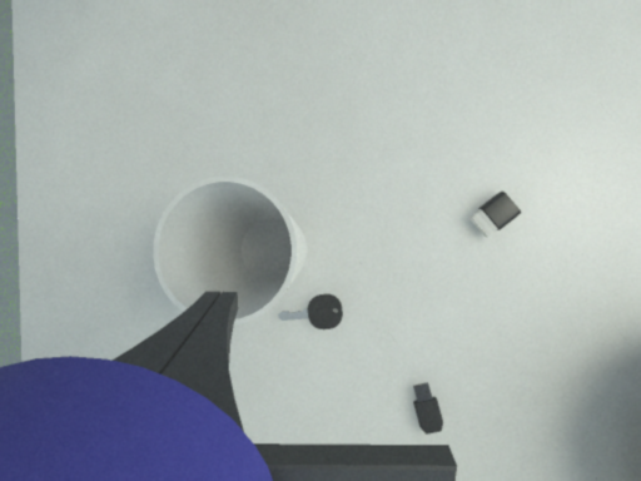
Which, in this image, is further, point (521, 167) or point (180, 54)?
point (180, 54)

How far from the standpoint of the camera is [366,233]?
321mm

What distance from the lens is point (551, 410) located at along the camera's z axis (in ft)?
0.989

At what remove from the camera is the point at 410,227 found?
1.040 feet

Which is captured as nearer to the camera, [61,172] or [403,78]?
[403,78]

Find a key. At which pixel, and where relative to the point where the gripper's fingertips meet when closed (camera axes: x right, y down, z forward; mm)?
(318,312), offset (39, 34, 156)

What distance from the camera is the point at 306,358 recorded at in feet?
1.066

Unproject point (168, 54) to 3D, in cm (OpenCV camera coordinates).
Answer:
(-13.1, -16.0, 34.5)

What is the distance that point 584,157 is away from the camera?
11.90 inches

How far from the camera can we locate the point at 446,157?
31.5 cm

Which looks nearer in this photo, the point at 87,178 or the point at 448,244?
the point at 448,244

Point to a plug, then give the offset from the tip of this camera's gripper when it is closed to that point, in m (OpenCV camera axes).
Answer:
(427,410), offset (0.122, 0.105, 0.141)

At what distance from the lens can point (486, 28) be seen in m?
0.313

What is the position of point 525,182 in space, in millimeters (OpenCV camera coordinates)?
(157, -45, 307)

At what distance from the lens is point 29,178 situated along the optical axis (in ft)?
1.177

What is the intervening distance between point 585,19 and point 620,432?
1.020ft

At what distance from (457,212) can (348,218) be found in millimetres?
85

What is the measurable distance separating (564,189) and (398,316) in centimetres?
15.8

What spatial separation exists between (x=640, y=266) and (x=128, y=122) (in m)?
0.426
